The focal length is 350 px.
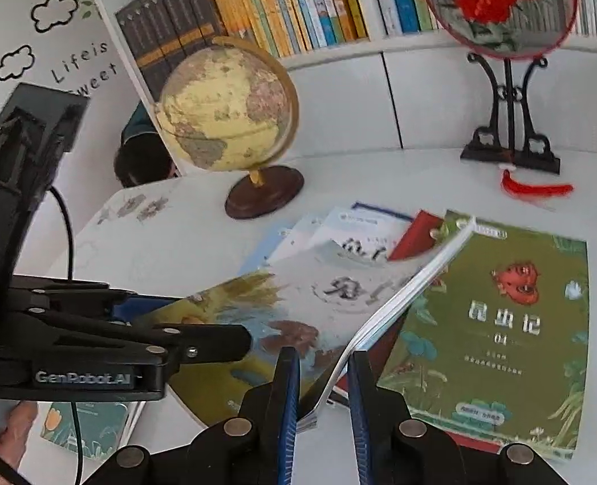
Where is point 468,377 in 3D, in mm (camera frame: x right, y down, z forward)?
(130, 102, 231)

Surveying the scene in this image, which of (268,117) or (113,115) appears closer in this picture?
(268,117)

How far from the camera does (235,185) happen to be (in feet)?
2.028

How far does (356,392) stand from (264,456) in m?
0.039

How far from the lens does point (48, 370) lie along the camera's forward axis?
8.7 cm

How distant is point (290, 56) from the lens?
1.759 feet

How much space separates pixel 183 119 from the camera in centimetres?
42.5

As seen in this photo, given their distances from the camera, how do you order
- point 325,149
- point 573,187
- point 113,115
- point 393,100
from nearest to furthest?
1. point 573,187
2. point 393,100
3. point 325,149
4. point 113,115

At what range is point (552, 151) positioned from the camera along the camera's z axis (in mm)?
442

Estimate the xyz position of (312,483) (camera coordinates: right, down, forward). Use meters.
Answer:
(0.009, 0.190, 0.232)

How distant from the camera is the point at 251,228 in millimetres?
533

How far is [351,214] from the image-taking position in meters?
0.439

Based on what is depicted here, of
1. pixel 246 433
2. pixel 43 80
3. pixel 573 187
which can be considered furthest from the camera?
pixel 43 80

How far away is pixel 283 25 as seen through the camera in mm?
533

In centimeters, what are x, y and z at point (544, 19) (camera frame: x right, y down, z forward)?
(29.5, -28.5, 28.7)

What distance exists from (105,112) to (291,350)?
2.108 m

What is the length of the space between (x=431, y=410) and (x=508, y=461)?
0.187m

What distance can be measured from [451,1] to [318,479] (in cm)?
55.9

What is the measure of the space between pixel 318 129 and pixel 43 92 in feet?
1.822

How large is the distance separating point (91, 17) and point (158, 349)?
2.297m

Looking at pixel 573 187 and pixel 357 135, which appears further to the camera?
pixel 357 135

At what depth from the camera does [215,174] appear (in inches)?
29.46

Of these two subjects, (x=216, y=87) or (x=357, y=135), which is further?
(x=357, y=135)
